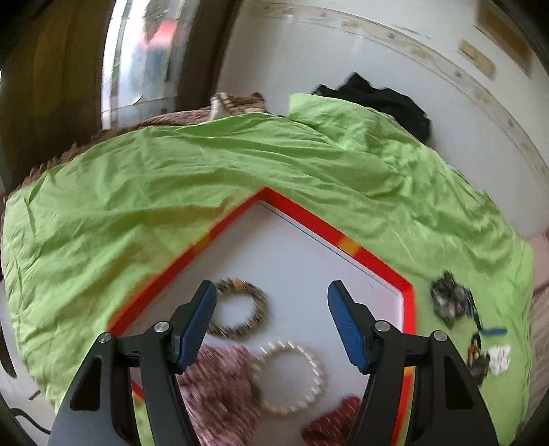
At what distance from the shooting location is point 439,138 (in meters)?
0.566

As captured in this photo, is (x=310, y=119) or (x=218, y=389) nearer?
(x=218, y=389)

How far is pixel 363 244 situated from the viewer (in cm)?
32.1

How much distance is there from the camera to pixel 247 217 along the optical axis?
0.849 ft

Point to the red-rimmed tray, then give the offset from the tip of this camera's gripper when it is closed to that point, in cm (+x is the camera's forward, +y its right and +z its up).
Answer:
[307,215], offset (14.2, 4.5, 5.3)

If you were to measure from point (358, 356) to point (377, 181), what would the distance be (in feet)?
1.556

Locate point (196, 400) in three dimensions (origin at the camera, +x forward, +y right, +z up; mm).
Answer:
(83, -43, -96)

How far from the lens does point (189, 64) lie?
662 millimetres

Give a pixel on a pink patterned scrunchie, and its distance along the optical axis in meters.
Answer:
[220, 384], 0.100 meters

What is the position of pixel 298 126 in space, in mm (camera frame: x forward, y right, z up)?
(497, 67, 267)

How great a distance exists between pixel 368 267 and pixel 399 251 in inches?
4.93

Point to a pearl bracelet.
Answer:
(288, 377)

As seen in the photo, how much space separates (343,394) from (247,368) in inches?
4.06

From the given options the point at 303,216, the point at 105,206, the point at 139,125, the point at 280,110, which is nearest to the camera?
the point at 105,206

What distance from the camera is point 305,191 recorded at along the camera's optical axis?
0.352 metres

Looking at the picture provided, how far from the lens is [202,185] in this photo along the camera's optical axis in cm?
27.2

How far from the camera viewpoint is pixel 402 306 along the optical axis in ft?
0.792

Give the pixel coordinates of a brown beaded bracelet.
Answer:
(240, 309)

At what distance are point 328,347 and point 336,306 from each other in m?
0.112

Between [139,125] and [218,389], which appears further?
[139,125]

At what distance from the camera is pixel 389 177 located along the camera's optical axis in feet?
1.506
